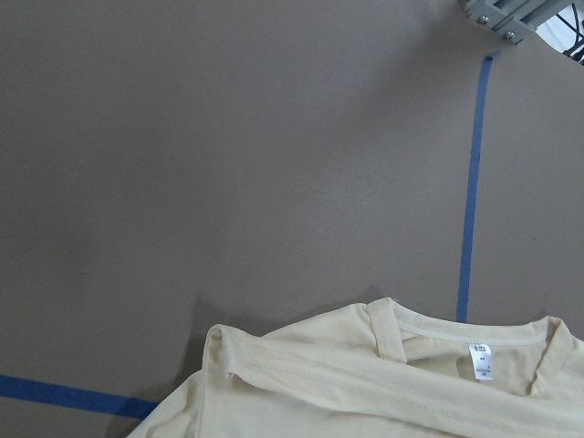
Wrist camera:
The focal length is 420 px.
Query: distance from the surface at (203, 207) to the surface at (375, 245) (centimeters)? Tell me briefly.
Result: The distance is about 12.8 cm.
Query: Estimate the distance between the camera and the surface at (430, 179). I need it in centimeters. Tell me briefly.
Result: 34.5 cm from the camera.
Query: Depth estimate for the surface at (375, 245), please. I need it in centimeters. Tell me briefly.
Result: Around 31.3 cm.
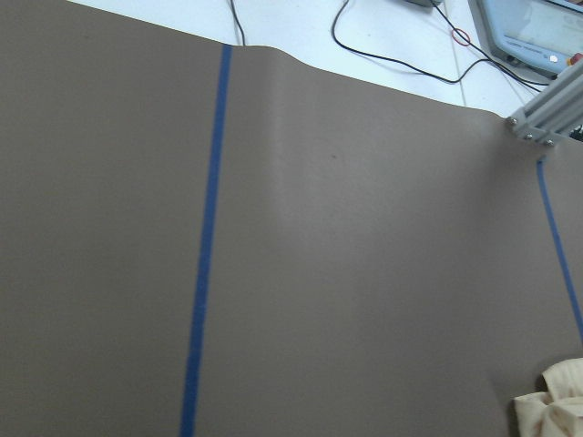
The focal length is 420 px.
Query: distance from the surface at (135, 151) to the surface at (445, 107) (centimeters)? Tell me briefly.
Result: The distance is about 36.7 cm.
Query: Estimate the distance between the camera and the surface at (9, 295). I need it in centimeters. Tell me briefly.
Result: 32.2 cm from the camera.
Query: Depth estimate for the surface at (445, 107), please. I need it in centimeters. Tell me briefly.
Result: Around 52.2 cm.
